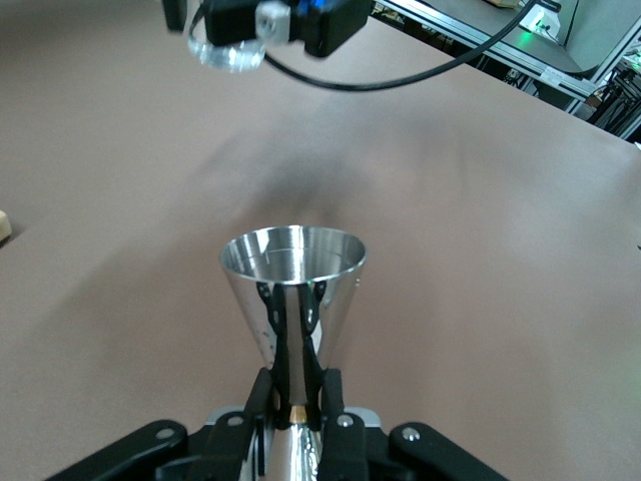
[request] how far is point x=111, y=108 from point x=68, y=384 in real life
(a) 5.3 inches
(b) 7.8 inches
(c) 3.6 inches
(d) 11.5 inches
[reply] d
[request] What's the depth of point x=492, y=316 in this frame?
(a) 22.8 inches
(b) 14.6 inches
(c) 9.3 inches
(d) 35.8 inches
[reply] b
[request] distance from camera to point x=204, y=292?
(a) 11.1 inches
(b) 5.2 inches
[reply] a
[request] Guess how far point x=192, y=125 is from the lens.
(a) 32.4 inches
(b) 16.6 inches
[reply] b
[request] depth from camera for point x=111, y=108
(a) 9.1 inches
(b) 26.4 inches
(c) 15.5 inches
(d) 44.9 inches
[reply] c
